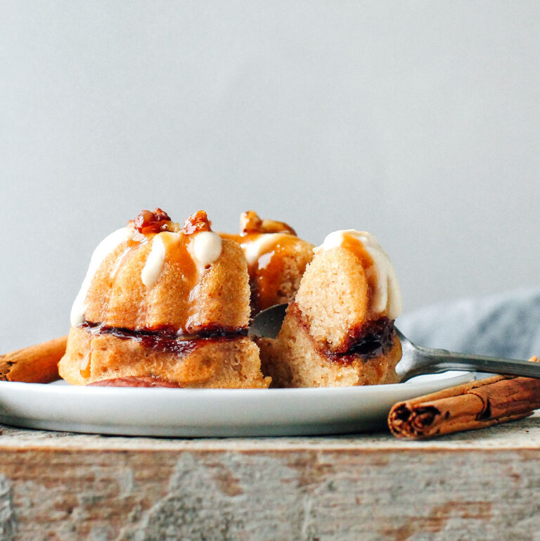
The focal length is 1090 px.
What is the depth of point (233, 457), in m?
0.320
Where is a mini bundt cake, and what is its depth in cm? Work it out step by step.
Pixel: (164, 308)
Edge pixels: (71, 312), (248, 304)
Span in the image = sqrt((248 - 71)^2 + (312 - 304)^2) = 177 px
True span: about 6.3 cm
Distance from the camera = focal length * true span / span in the image = 1090 * 6.3 / 177 = 38.8 cm
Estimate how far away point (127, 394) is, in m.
0.331
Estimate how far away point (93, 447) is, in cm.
32.0
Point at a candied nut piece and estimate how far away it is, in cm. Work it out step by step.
Pixel: (261, 225)
Edge pixels: (240, 221), (295, 231)
Span in the image = sqrt((295 - 240)^2 + (231 - 221)^2) = 56 px
True span: about 2.4 cm
Distance from the camera = focal length * true span / span in the image = 1090 * 2.4 / 56 = 46.7 cm
